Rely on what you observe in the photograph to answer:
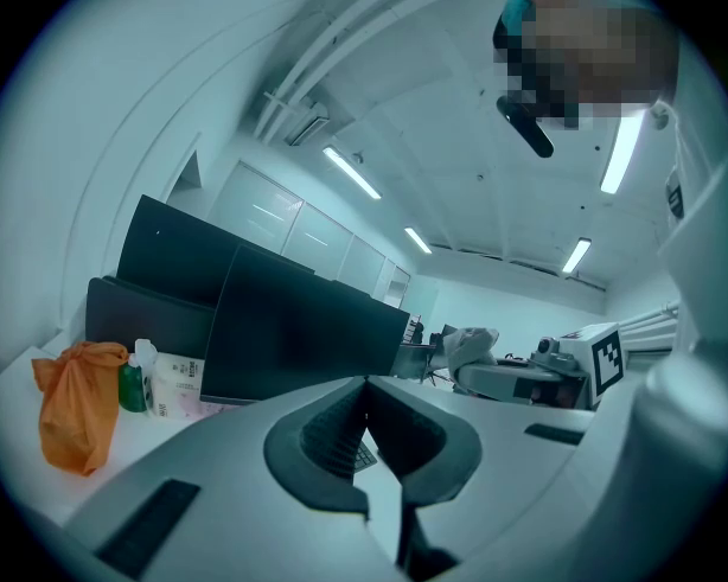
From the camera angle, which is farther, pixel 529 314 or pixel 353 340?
pixel 529 314

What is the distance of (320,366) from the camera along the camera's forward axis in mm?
421

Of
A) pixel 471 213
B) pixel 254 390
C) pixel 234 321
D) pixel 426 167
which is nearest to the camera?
pixel 234 321

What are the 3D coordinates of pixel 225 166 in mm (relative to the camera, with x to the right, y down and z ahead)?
(-1839, -1669, 1755)

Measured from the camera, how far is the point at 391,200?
12.788ft

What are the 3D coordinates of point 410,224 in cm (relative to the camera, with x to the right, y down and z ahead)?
(126.1, -179.4, 460.2)

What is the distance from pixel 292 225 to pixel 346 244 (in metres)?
1.132

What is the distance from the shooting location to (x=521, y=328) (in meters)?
3.427

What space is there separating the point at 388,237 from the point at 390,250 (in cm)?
33.3

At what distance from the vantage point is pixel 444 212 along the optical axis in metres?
3.595

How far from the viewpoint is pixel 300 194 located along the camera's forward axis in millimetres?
2600

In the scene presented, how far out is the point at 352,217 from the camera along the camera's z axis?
3.375 metres

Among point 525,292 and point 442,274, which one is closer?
point 525,292

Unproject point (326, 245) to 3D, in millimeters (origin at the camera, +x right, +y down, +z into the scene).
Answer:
(-673, -815, 3150)

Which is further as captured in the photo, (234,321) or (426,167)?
(426,167)

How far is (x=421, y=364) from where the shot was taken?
1.300 meters

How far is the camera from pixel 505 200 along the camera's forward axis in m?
2.424

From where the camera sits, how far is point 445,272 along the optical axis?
192.35 inches

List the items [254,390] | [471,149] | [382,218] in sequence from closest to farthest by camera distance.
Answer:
[254,390] < [471,149] < [382,218]

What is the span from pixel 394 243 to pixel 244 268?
436.2 centimetres

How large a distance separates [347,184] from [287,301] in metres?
3.448

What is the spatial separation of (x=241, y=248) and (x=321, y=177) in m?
3.145

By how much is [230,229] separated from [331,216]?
1671 mm
